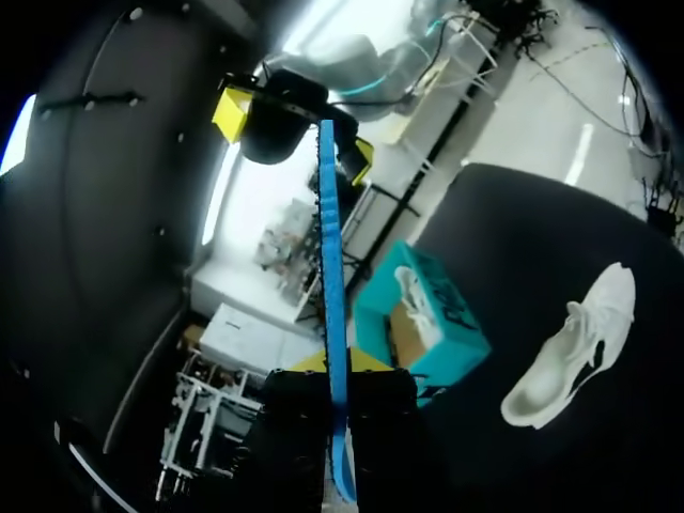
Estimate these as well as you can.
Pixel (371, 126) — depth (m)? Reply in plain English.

About 2.51 m from the camera.

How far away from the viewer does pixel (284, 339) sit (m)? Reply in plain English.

Close to 3.14 m.

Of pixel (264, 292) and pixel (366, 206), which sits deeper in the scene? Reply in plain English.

Farther: pixel (264, 292)

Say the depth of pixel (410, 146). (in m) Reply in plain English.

Roughly 2.36 m from the viewpoint.

